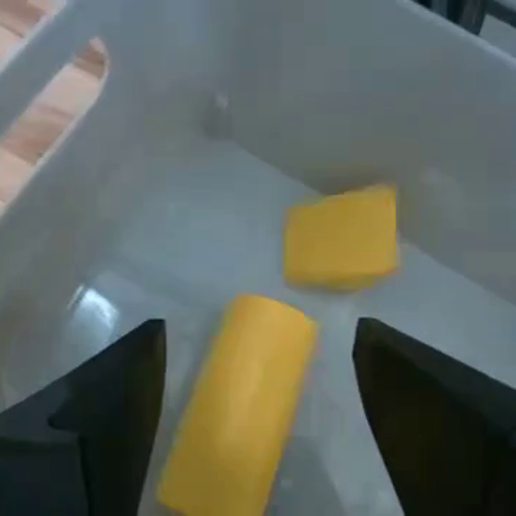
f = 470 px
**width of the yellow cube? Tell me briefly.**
Roughly 3.9 cm.

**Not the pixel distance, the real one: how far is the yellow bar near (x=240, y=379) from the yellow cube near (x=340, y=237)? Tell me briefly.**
Approximately 6.4 cm.

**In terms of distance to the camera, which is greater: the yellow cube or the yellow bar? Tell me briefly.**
The yellow cube is more distant.

